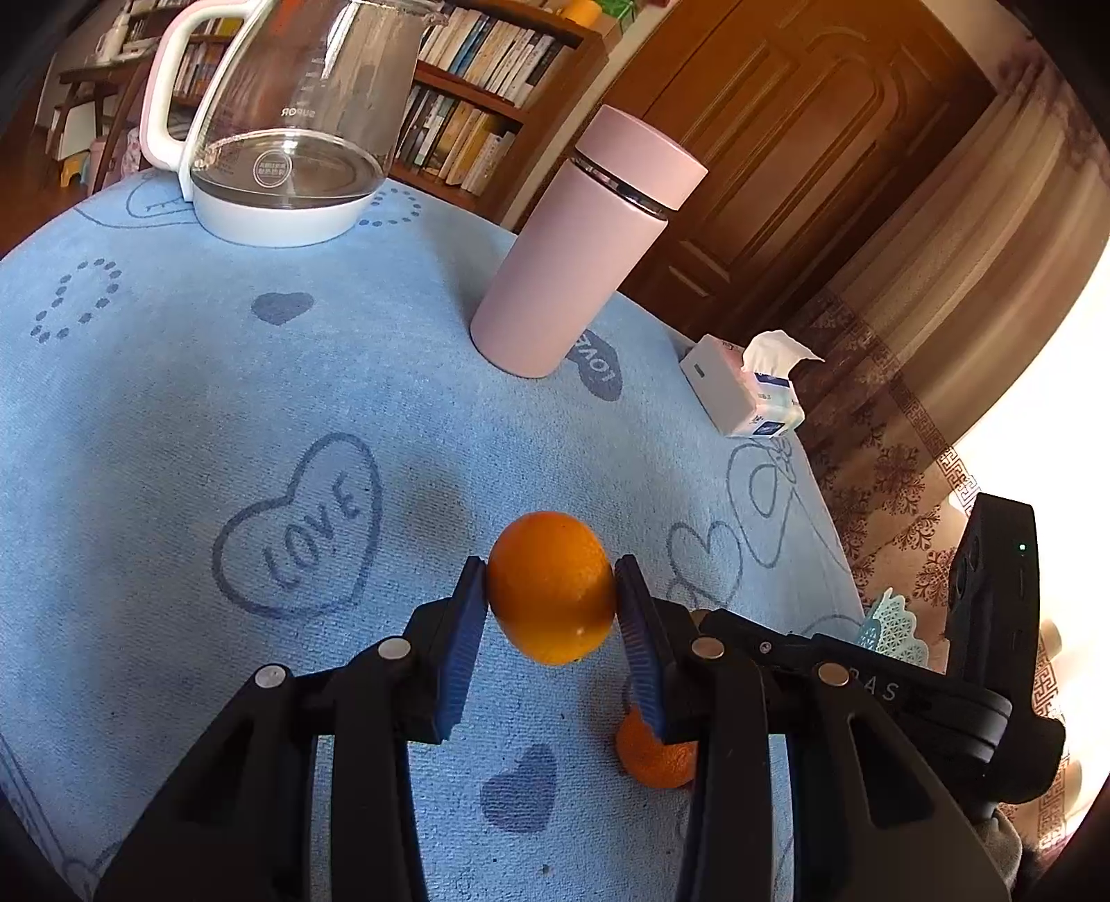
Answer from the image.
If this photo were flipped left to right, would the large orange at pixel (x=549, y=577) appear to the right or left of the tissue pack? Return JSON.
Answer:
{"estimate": "right"}
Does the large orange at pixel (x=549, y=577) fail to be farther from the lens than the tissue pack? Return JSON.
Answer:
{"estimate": "yes"}
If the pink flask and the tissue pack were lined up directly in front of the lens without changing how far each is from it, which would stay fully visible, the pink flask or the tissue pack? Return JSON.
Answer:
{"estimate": "the pink flask"}
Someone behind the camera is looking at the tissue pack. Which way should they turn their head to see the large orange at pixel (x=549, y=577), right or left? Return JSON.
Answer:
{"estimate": "left"}
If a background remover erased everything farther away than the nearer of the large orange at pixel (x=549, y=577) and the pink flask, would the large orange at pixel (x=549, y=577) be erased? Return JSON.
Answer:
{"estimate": "no"}
